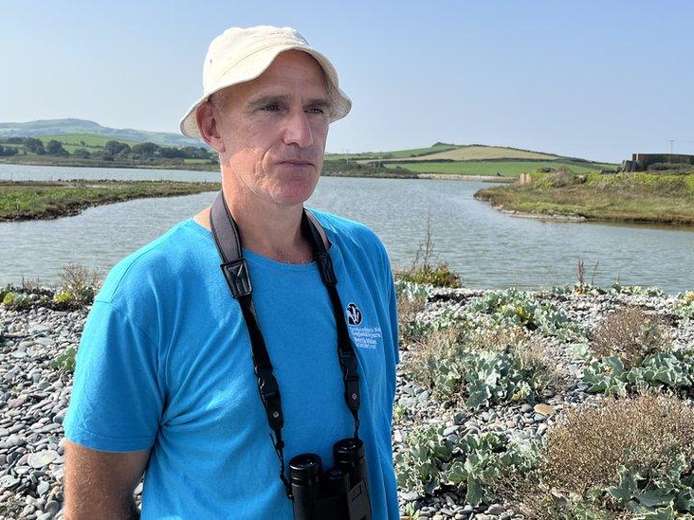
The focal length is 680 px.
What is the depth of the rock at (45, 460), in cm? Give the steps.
Edge pixels: (27, 464), (59, 454)
Physical size ≈ 24.2 cm
Size in pixels = √((59 − 27)² + (464 − 454)²) = 34 px
Depth = focal length × physical size ÷ size in pixels = 680 × 24.2 ÷ 34 = 484.0 cm
